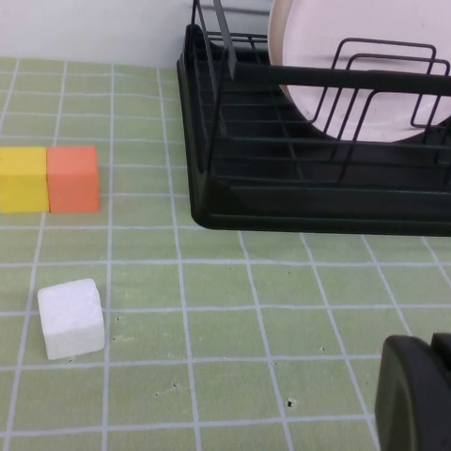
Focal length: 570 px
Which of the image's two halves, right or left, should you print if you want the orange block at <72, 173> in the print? left
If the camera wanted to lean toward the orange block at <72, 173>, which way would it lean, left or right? left
